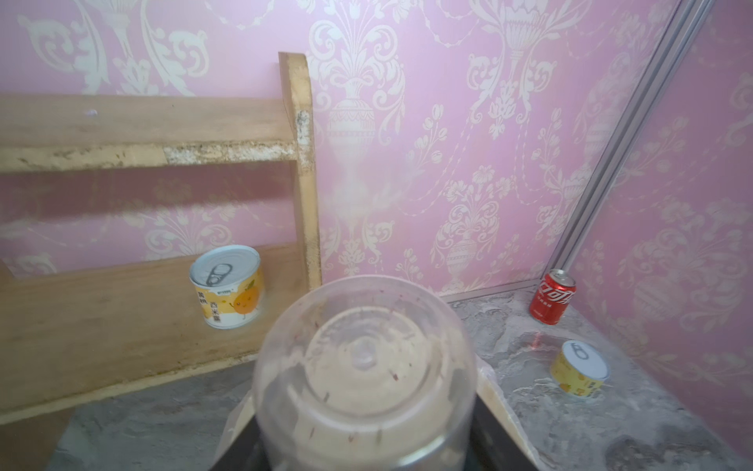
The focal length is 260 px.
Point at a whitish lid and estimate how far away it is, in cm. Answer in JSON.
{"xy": [581, 354], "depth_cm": 49.8}
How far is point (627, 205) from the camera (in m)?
0.601
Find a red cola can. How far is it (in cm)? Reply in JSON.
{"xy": [555, 291], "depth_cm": 58.0}
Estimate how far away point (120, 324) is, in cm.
31.0
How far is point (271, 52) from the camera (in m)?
0.355
